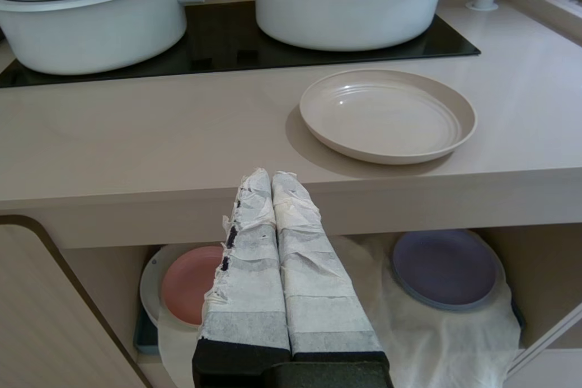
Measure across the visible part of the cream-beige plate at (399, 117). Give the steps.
True size ≈ 19.7 cm
Edge pixels: (300, 109), (475, 124)
Apparent size = √((475 - 300)² + (124 - 109)²) = 176 px
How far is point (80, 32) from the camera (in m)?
0.543
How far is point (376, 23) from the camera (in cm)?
55.3
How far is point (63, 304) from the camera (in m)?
0.548
